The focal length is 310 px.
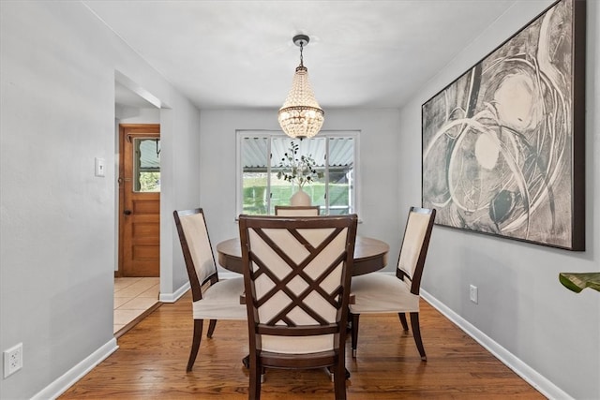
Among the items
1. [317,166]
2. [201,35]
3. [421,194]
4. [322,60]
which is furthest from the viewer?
[317,166]

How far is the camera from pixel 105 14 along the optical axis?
6.78 ft

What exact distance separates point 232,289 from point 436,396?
135cm

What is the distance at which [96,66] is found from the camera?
6.82ft

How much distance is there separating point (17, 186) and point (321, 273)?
1.53 meters

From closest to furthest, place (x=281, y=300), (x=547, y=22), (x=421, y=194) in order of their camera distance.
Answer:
(x=281, y=300), (x=547, y=22), (x=421, y=194)

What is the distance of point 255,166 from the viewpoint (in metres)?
4.45

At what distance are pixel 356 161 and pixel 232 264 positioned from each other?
3.03 meters

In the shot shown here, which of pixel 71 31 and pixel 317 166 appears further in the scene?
pixel 317 166

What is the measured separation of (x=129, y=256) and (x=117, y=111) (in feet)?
6.50

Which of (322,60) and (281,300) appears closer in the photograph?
(281,300)

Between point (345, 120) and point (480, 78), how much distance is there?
7.13 feet

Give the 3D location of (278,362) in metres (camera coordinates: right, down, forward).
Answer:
(-0.09, 0.72, 1.35)

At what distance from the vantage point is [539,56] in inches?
68.5

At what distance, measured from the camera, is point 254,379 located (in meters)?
1.35

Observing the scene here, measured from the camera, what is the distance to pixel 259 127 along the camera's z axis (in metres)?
4.34

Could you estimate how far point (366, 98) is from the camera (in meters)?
3.88

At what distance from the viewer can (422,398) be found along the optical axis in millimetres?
1677

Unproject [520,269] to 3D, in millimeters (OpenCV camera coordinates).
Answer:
(1390, 437, 1929)

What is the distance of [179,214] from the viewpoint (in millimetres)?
1938

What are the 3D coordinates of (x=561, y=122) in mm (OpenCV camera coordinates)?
(1370, -408, 1607)

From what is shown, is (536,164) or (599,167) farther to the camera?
(536,164)

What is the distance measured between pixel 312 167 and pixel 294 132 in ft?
6.11
